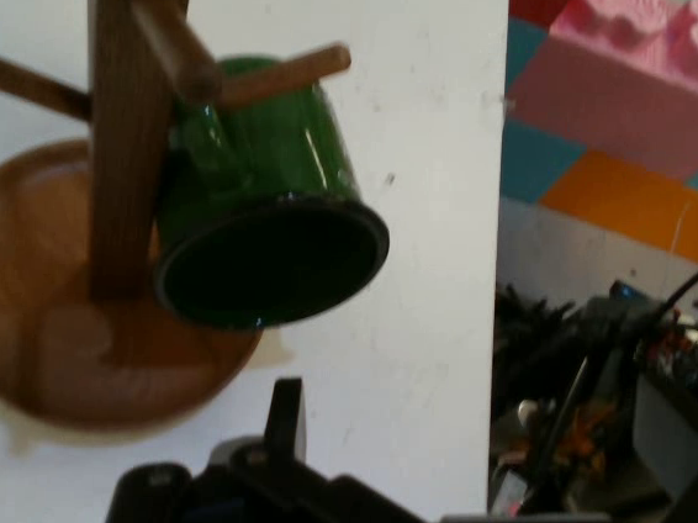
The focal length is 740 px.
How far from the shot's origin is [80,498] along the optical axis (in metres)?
0.313

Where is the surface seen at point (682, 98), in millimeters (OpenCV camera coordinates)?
(452, -222, 1034)

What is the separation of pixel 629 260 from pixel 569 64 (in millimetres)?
447

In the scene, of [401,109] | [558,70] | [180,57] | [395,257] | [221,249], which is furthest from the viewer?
[558,70]

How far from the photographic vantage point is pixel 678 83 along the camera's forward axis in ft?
3.326

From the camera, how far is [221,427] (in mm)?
345

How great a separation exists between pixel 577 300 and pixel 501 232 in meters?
0.166

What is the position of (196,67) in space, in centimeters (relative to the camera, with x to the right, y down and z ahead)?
(-2.8, -3.6, 14.0)

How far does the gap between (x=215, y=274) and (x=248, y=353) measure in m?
0.061

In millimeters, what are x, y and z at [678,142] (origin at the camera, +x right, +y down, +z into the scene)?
(480, -174, 1111)

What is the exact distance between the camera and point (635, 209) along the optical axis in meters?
1.269

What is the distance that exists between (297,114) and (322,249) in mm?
65

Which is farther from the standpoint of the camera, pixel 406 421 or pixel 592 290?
pixel 592 290

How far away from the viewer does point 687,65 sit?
1018 millimetres

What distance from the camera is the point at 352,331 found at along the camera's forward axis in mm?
390

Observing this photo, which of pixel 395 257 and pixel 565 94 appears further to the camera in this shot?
pixel 565 94

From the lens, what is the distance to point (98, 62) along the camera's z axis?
0.207 m

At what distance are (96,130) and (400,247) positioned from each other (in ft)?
0.728

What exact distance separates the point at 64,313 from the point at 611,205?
109.6 cm

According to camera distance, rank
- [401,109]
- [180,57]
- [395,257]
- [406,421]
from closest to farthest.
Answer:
[180,57] → [406,421] → [395,257] → [401,109]

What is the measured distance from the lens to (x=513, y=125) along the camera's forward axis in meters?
1.131

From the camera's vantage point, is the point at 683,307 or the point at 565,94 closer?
the point at 565,94

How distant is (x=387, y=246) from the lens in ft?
0.956
